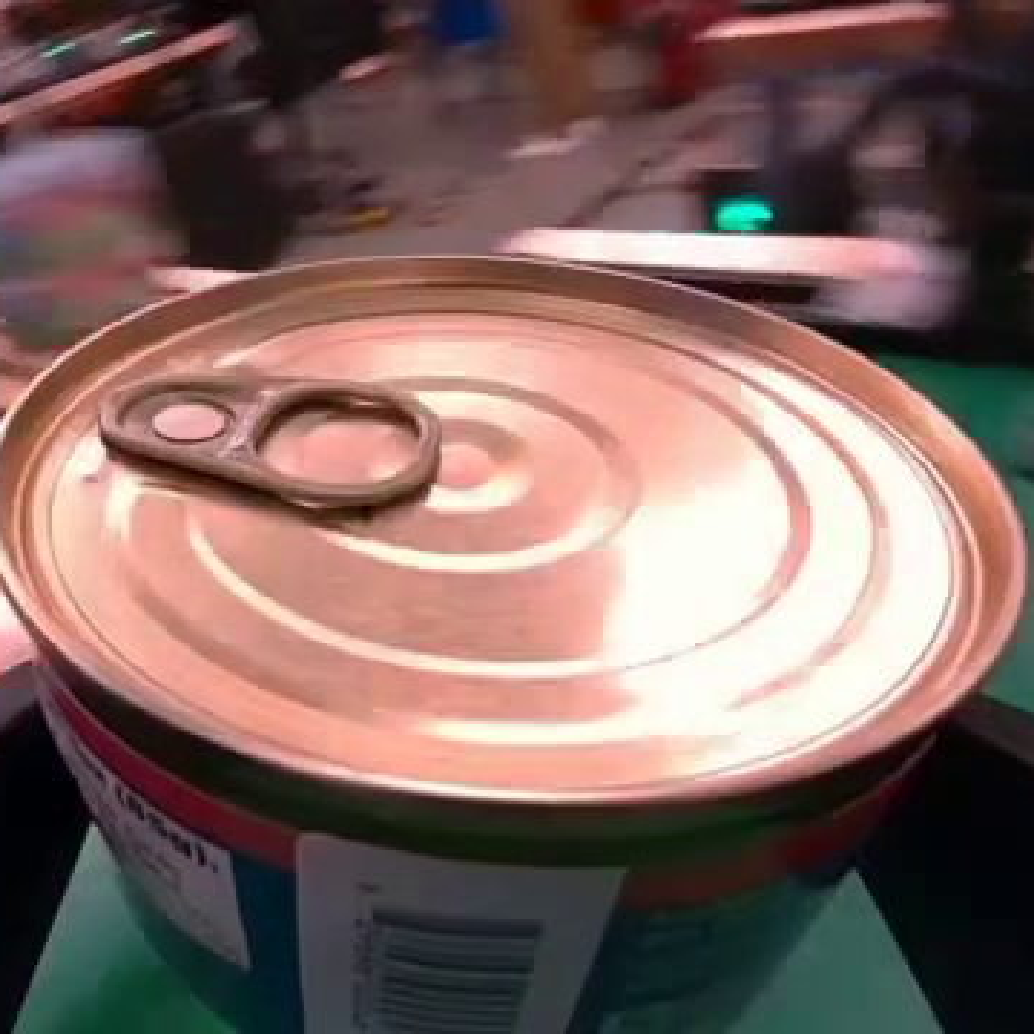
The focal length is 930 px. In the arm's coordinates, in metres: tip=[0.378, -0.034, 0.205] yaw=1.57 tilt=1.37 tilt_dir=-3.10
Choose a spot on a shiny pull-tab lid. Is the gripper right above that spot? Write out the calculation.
Shiny pull-tab lid: at (191, 420)
Where the gripper would land: (466, 687)
Gap right in the image ≈ -0.021 m
Gap up in the image ≈ -0.001 m
Image right, in the arm's axes = (cos(yaw), sin(yaw)) = (cos(1.57), sin(1.57)) = (0.001, 1.000)
Image up, in the arm's axes = (-sin(yaw), cos(yaw)) = (-1.000, 0.001)
Move = gap right * image right + gap up * image up = -0.021 * (0.001, 1.000) + (-0.001) * (-1.000, 0.001) = (0.001, -0.021) m
Goal = tip + move = (0.378, -0.034) + (0.001, -0.021) = (0.379, -0.055) m
Length of the move = sqrt(0.001^2 + (-0.021)^2) = 0.021 m
Lined up (within 0.02 m)? 0.021 >= 0.02, so no
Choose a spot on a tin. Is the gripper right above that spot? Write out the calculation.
Tin: at (509, 564)
Where the gripper would land: (466, 687)
Gap right in the image ≈ 0.007 m
Gap up in the image ≈ -0.016 m, after correcting for the viewing angle (in raw pixels, the point is above the landing spot)
Image right, in the arm's axes = (cos(yaw), sin(yaw)) = (cos(1.57), sin(1.57)) = (0.001, 1.000)
Image up, in the arm's axes = (-sin(yaw), cos(yaw)) = (-1.000, 0.001)
Move = gap right * image right + gap up * image up = 0.007 * (0.001, 1.000) + (-0.016) * (-1.000, 0.001) = (0.016, 0.007) m
Goal = tip + move = (0.378, -0.034) + (0.016, 0.007) = (0.394, -0.027) m
Length of the move = sqrt(0.016^2 + 0.007^2) = 0.017 m
Lined up (within 0.02 m)? 0.017 < 0.02, so yes
